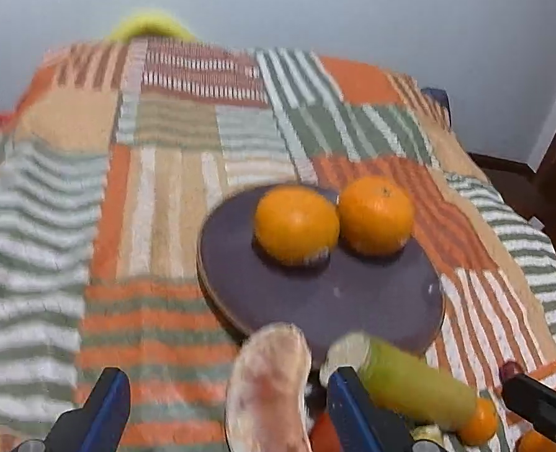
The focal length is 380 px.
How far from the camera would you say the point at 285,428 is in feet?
0.569

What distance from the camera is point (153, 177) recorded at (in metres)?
0.351

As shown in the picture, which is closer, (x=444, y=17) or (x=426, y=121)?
(x=426, y=121)

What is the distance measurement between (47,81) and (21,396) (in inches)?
18.28

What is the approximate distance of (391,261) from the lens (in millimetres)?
317

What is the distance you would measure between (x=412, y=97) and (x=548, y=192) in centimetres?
181.8

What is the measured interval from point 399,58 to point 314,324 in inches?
57.59

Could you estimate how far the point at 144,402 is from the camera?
0.187m

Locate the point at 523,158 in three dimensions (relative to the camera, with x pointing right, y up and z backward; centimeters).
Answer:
(150.1, 45.5, -196.0)

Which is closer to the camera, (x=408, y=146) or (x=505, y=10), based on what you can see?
(x=408, y=146)

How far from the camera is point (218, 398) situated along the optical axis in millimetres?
200

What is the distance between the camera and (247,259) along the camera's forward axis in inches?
11.00

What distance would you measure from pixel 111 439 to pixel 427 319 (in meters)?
0.239

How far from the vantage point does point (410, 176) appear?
1.440 feet

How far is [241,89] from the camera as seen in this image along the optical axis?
20.42 inches

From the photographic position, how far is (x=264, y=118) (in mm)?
484

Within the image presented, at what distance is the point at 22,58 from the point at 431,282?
139.4cm

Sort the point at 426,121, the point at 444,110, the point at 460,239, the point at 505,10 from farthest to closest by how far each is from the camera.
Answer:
the point at 505,10
the point at 444,110
the point at 426,121
the point at 460,239

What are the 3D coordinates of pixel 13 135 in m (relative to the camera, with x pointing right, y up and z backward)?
(-0.285, 0.111, -0.339)

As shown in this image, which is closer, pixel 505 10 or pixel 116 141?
pixel 116 141

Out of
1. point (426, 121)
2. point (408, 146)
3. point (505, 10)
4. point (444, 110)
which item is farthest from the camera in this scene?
point (505, 10)

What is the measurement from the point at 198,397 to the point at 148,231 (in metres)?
0.137

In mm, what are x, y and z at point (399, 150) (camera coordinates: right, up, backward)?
(153, 97, -460)
